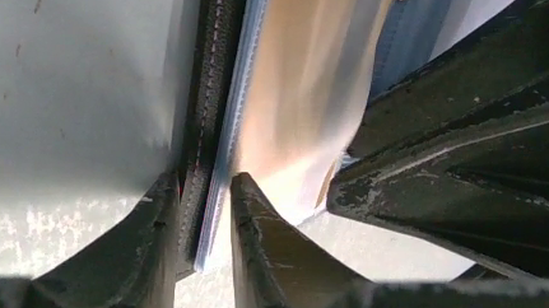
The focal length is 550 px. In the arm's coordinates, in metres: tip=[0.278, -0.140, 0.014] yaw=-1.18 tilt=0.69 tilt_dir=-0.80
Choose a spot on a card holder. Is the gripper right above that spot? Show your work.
Card holder: at (229, 1)
Spot straight below the gripper: (196, 178)
Gap right in the image ≈ 0.010 m
Gap up in the image ≈ 0.051 m
Image right, in the arm's axes = (cos(yaw), sin(yaw)) = (cos(-1.18), sin(-1.18)) = (0.381, -0.925)
Image up, in the arm's axes = (-sin(yaw), cos(yaw)) = (0.925, 0.381)
Move = gap right × image right + gap up × image up = 0.010 × (0.381, -0.925) + 0.051 × (0.925, 0.381) = (0.051, 0.010) m
Target = tip + move = (0.278, -0.140) + (0.051, 0.010) = (0.329, -0.130) m
Length of the move = √(0.051² + 0.010²) = 0.052 m
Lined up (within 0.02 m)? 0.052 ≥ 0.02, so no
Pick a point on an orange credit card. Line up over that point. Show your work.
Orange credit card: at (297, 65)
Spot straight below the gripper: (196, 178)
Gap right in the image ≈ 0.032 m
Gap up in the image ≈ 0.027 m
Image right, in the arm's axes = (cos(yaw), sin(yaw)) = (cos(-1.18), sin(-1.18)) = (0.381, -0.925)
Image up, in the arm's axes = (-sin(yaw), cos(yaw)) = (0.925, 0.381)
Move = gap right × image right + gap up × image up = 0.032 × (0.381, -0.925) + 0.027 × (0.925, 0.381) = (0.037, -0.019) m
Target = tip + move = (0.278, -0.140) + (0.037, -0.019) = (0.315, -0.159) m
Length of the move = √(0.037² + (-0.019)²) = 0.042 m
Lined up before the move (within 0.02 m)? 0.042 ≥ 0.02, so no
